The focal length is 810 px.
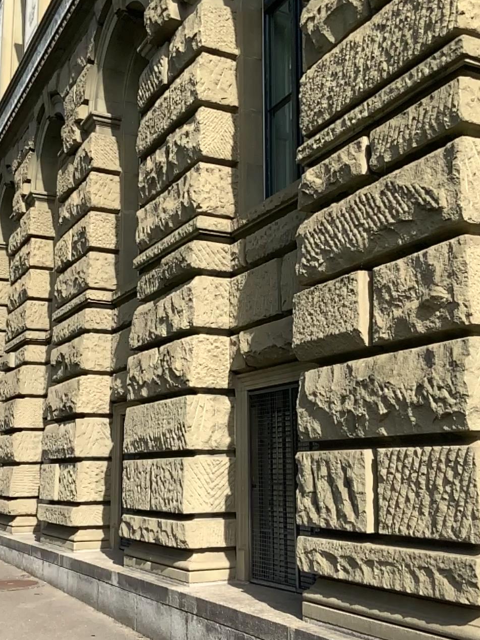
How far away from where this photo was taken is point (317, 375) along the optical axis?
4.86 metres

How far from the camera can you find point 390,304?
436 centimetres

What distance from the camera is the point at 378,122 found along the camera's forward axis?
4.65 meters

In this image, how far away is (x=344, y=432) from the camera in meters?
4.59

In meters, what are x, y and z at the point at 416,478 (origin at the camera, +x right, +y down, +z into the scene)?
(0.89, 0.80, 4.06)

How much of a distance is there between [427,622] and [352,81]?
3.10 meters

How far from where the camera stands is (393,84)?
4584 millimetres

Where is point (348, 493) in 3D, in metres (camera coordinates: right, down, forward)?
(0.61, 0.98, 4.55)

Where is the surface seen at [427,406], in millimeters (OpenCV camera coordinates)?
(931, 429, 3986)

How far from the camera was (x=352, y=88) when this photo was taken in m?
4.89

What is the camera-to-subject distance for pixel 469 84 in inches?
165

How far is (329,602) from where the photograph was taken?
461cm

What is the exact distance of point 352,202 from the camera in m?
4.75
